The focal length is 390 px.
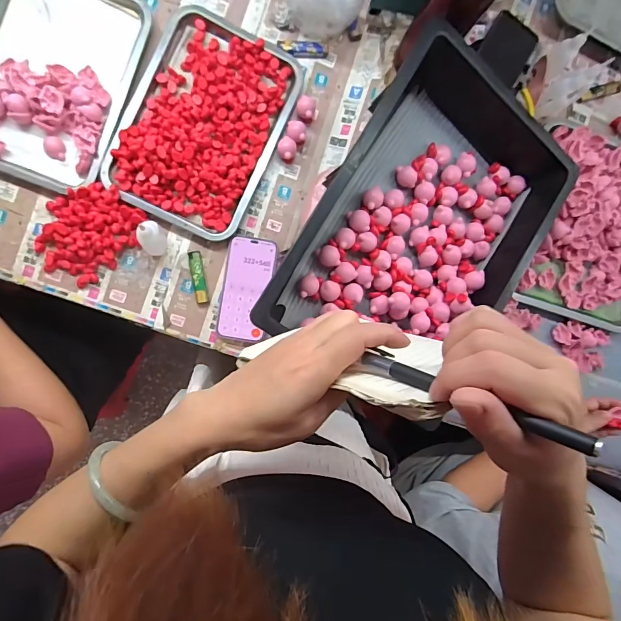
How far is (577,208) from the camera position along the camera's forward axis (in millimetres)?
670

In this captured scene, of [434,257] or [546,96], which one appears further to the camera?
[546,96]

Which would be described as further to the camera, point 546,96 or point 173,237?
point 546,96

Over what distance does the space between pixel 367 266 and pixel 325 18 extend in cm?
41.5

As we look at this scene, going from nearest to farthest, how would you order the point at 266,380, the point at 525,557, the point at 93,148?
1. the point at 266,380
2. the point at 525,557
3. the point at 93,148

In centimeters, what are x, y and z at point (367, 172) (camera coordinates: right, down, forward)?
(8.0, -19.7, 58.6)

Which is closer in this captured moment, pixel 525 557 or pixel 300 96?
pixel 525 557

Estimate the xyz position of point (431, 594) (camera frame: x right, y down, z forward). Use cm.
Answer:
(5.5, 13.1, 17.6)

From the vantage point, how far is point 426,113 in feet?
2.047

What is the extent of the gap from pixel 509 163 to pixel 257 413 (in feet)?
2.094

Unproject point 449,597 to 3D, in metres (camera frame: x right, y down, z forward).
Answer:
(0.064, 0.133, 0.177)

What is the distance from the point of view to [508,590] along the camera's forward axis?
32.7cm

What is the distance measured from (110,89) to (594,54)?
0.819m

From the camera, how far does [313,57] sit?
0.665 metres

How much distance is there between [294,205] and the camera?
0.650 m

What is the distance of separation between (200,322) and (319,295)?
0.644 feet

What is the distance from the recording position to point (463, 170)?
631 millimetres

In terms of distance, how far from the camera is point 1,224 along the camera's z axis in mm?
581

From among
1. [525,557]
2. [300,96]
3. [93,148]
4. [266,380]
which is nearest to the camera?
[266,380]

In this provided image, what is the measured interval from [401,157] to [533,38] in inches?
12.13

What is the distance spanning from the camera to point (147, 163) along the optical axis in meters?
0.579

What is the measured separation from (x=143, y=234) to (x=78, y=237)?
0.116 meters

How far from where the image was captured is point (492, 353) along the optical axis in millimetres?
178
